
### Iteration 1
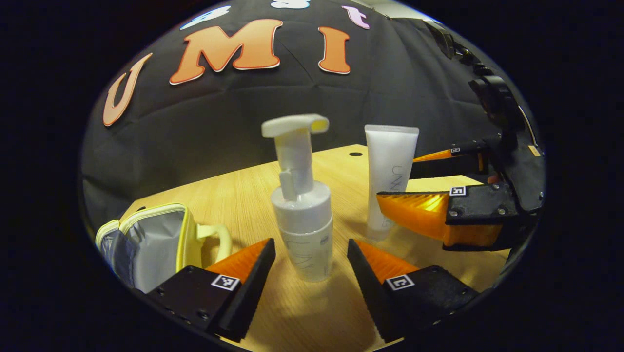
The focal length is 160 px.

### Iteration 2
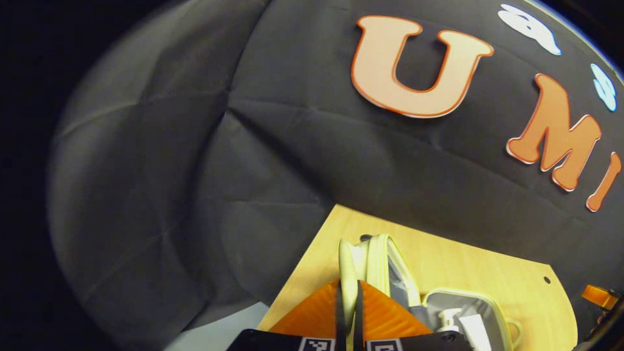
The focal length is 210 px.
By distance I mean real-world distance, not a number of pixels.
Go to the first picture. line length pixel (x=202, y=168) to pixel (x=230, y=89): 33.9 centimetres
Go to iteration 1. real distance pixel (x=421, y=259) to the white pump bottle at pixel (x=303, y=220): 19.8 centimetres
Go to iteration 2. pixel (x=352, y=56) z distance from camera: 46.7 centimetres
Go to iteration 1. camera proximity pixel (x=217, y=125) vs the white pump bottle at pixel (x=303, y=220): the white pump bottle at pixel (x=303, y=220)
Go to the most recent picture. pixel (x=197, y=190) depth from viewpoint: 64.9 centimetres
